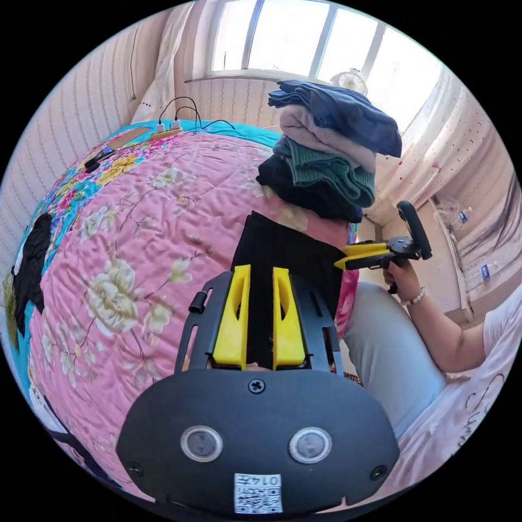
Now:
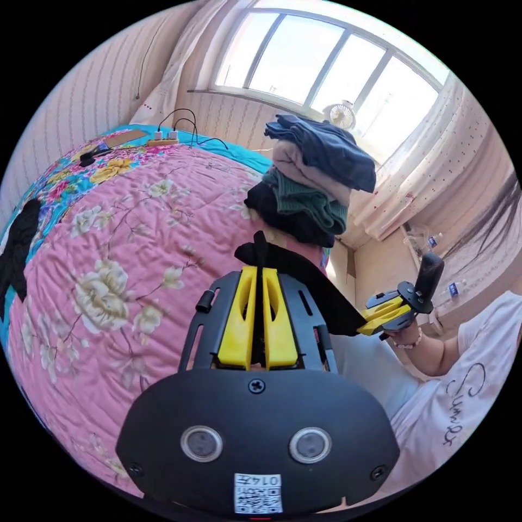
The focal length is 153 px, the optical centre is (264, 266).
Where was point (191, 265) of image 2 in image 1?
[200, 254]
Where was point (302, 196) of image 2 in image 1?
[320, 163]
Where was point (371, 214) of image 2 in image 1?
[397, 186]
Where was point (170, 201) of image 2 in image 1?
[176, 189]
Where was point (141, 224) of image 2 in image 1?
[146, 218]
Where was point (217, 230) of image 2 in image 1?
[227, 213]
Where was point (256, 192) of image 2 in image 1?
[268, 166]
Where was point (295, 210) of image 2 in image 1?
[314, 180]
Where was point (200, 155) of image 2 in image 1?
[206, 139]
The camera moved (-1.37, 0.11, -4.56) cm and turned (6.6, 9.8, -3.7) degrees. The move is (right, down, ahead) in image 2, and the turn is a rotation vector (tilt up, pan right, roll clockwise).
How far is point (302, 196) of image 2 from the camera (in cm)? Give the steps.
Same point in image 1: (320, 163)
Lens distortion: too large to triangulate
Depth ≈ 33.7 cm
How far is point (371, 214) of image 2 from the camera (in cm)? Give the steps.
Same point in image 1: (397, 186)
Lens distortion: too large to triangulate
Depth ≈ 102.6 cm
